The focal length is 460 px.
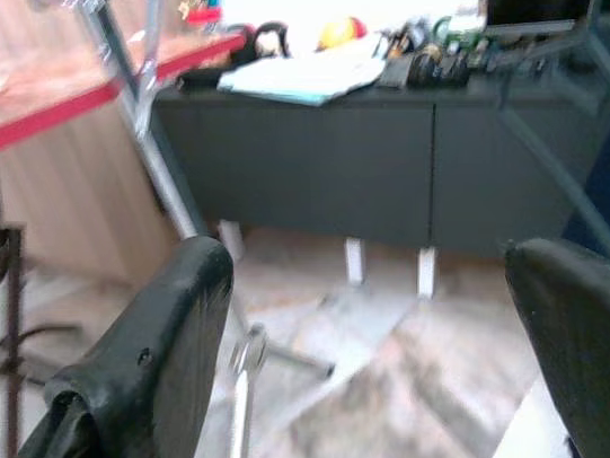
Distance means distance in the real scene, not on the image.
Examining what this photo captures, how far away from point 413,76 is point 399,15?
415 mm

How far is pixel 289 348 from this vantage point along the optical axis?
1.128 metres

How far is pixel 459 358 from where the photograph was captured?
104.1 centimetres

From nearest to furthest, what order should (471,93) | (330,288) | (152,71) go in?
1. (152,71)
2. (471,93)
3. (330,288)

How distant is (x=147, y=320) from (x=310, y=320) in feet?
3.806

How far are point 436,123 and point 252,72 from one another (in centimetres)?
44.2

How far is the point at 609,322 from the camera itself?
0.068 meters

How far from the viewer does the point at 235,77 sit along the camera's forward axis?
1.046 meters

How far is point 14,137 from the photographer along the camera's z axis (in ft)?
1.326

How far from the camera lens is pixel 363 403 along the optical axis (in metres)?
0.965

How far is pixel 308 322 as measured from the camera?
1202 millimetres

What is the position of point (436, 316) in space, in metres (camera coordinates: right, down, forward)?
(0.339, 0.225, 1.164)

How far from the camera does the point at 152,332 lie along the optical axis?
63 mm

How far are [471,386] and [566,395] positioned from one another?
39.06 inches

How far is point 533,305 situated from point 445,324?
1116mm

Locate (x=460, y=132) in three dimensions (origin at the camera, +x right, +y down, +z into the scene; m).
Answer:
(0.289, -0.179, 0.846)

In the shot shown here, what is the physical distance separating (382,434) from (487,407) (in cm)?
22.5

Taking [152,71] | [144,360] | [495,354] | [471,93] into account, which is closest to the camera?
[144,360]

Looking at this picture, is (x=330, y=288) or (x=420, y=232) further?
(x=330, y=288)

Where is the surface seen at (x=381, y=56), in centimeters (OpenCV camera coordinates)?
(17.8, -39.7, 105.3)

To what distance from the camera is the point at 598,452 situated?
7.5 centimetres

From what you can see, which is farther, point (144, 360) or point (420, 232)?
point (420, 232)

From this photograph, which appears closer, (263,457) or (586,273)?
(586,273)
